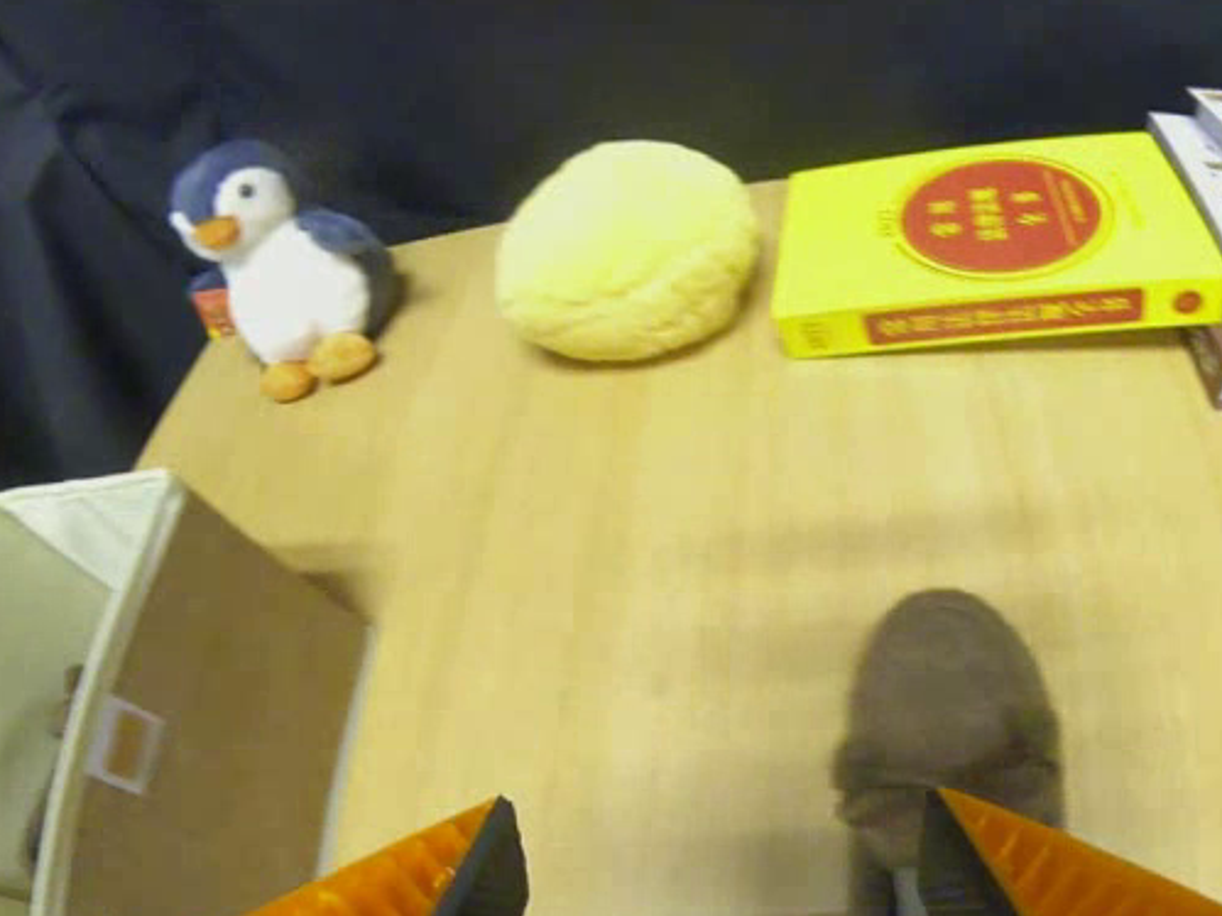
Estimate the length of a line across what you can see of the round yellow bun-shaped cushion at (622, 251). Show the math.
Real size ≈ 15.3 cm
Edges: (500, 251), (755, 251)
Size in the image = 755 - 500 = 255 px
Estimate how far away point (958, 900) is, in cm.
11.1
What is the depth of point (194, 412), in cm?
60.6
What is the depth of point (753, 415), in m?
0.461
